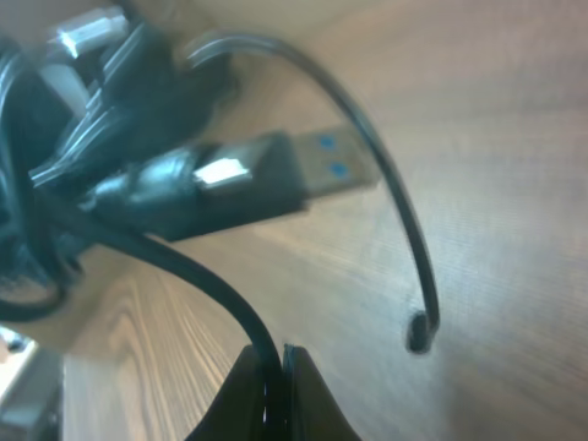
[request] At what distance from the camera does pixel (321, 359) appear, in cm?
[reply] 29.1 centimeters
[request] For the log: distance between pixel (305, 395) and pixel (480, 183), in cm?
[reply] 24.1 centimeters
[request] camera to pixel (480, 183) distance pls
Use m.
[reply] 0.268 meters
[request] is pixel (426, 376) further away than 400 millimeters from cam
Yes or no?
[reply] no
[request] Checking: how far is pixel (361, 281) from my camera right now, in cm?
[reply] 30.1 centimeters
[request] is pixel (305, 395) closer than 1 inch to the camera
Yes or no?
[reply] no
